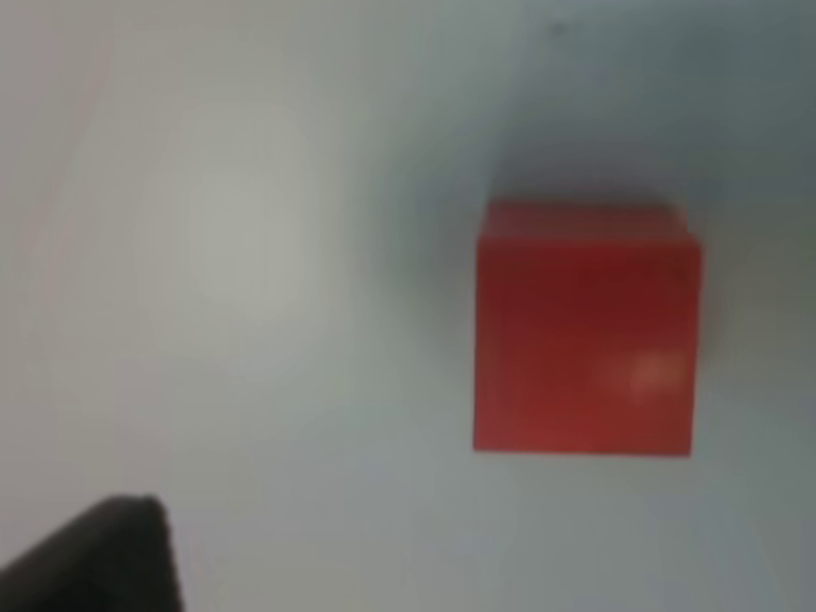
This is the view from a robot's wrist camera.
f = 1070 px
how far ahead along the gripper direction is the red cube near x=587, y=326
3.1 in.

